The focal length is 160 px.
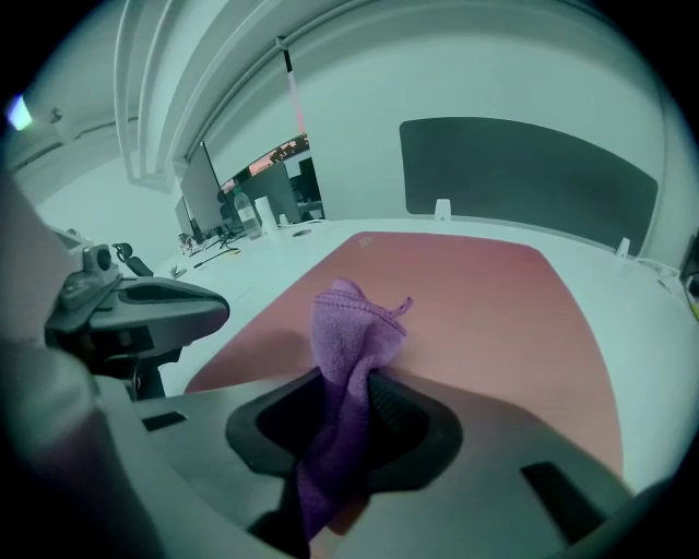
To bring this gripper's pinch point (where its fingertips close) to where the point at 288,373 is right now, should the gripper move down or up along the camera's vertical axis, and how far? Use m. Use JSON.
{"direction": "down", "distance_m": 0.024}

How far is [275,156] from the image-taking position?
77.1 cm

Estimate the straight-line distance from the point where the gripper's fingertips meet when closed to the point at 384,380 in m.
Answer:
0.036

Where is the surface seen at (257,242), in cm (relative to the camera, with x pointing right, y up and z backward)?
(-34.4, 15.7, -55.6)

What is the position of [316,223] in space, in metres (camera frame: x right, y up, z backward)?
(-0.128, 0.234, -0.595)

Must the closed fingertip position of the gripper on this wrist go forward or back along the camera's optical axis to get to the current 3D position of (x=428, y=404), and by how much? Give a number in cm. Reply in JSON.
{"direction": "back", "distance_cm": 5.1}

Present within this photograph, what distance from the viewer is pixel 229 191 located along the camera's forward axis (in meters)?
0.673

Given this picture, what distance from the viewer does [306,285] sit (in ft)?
0.792

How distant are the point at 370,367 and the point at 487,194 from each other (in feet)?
1.498

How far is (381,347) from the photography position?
10.4cm

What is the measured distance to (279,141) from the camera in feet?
2.259

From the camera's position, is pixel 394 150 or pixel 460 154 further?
pixel 394 150

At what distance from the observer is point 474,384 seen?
92 mm

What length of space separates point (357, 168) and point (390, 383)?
79.3 cm

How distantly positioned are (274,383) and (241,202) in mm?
677

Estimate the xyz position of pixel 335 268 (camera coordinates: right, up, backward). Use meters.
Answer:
(-0.024, 0.028, -0.270)

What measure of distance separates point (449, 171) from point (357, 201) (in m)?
0.482

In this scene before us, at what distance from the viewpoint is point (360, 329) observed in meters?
0.099

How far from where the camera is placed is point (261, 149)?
753mm

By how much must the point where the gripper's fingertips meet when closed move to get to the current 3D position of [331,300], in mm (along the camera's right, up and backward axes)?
(-6, 42, -5)

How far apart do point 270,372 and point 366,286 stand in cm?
14.6

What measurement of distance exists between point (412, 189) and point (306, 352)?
17.19 inches

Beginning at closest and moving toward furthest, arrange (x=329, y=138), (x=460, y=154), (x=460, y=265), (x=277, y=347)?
(x=277, y=347), (x=460, y=265), (x=460, y=154), (x=329, y=138)

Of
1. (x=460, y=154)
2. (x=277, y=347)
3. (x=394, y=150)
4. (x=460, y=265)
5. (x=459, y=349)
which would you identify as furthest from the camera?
(x=394, y=150)

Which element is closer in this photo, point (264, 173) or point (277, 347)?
point (277, 347)

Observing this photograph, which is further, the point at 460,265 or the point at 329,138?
the point at 329,138

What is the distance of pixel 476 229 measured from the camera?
31.1cm
